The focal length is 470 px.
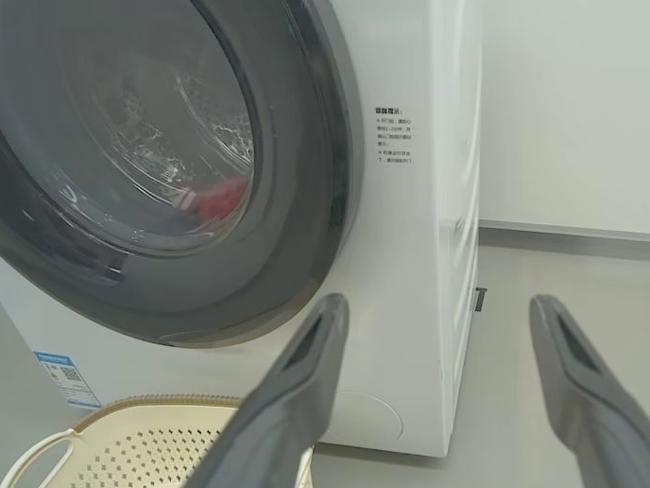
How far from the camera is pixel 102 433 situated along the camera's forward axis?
1.886 feet

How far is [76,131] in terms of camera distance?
0.55 m

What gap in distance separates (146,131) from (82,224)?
0.12 meters

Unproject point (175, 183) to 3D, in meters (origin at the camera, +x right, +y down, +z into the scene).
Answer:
(-0.166, -0.068, 0.567)

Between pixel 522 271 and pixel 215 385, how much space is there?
0.65 metres

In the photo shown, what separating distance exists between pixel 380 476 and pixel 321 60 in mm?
506

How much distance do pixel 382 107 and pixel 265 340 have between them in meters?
0.30

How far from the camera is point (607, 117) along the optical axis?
789 mm

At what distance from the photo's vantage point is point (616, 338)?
0.74m

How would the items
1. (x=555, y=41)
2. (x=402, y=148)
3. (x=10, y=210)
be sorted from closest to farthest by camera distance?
(x=402, y=148)
(x=10, y=210)
(x=555, y=41)

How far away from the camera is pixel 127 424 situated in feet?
1.93

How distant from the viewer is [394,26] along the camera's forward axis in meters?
0.33

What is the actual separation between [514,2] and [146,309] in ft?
2.42

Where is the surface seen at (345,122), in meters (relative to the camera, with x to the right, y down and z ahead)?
(0.015, -0.088, 0.343)

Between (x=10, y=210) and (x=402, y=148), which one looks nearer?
(x=402, y=148)

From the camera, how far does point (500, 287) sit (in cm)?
89.5

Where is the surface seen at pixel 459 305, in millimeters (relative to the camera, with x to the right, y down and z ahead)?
(159, 74, 538)

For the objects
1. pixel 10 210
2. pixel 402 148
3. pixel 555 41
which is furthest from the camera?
pixel 555 41

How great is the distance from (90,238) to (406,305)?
0.34 metres

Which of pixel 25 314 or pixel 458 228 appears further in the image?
pixel 25 314

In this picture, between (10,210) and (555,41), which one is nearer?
(10,210)

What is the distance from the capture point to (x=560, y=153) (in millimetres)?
859

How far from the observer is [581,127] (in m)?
0.82
